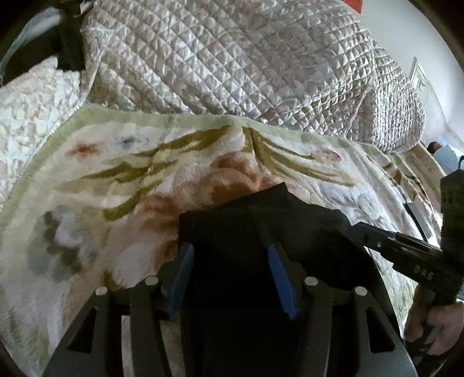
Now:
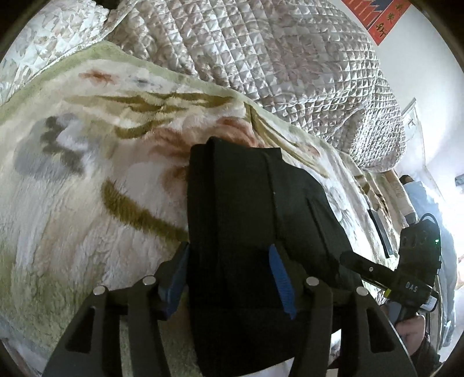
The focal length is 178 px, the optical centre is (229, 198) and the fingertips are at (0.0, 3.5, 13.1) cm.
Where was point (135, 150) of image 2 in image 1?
[126, 231]
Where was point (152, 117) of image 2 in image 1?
[140, 185]
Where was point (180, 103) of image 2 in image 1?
[168, 156]
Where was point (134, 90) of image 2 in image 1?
[119, 157]
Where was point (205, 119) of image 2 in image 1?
[197, 168]
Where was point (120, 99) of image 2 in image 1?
[105, 174]
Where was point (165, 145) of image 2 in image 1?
[155, 216]
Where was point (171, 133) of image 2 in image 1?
[160, 199]
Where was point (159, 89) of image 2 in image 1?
[146, 144]
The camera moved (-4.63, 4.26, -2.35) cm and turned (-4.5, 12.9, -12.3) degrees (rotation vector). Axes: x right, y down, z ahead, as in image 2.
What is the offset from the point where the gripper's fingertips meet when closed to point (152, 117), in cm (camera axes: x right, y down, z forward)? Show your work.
In image 1: (140, 185)
Lens distortion: large, but it has little effect on this depth
With the camera's turn undone = (140, 185) rotated by (4.5, -12.9, 12.3) degrees = (89, 141)
Parallax in x = 89 − 152 = -63 px
Pixels from centre = 89 − 229 = -140 px
Depth = (focal length × move right − pixels from centre × move ahead) ÷ parallax = (178 × (-4.63) − (-140) × (-2.35)) ÷ (-63) = (-824.14 − 329) ÷ (-63) = -1153.14 ÷ (-63) = 18.3 cm
Right of the camera ≈ -9.1 cm
Down from the camera ≈ -9.7 cm
From the fingertips = (right, down, depth) − fingertips = (-9.1, -9.7, 18.3) − (0.0, 3.5, 13.1) = (-9.1, -13.2, 5.2) cm
Between the fingers? no
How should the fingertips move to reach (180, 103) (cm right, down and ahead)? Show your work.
In image 1: (168, 156)
Lens distortion: too large to triangulate
Depth ≈ 23.5 cm
Right of the camera ≈ -7.4 cm
Down from the camera ≈ -14.5 cm
From the fingertips = (right, down, depth) − fingertips = (-7.4, -14.5, 23.5) − (0.0, 3.5, 13.1) = (-7.4, -18.0, 10.4) cm
Between the fingers? no
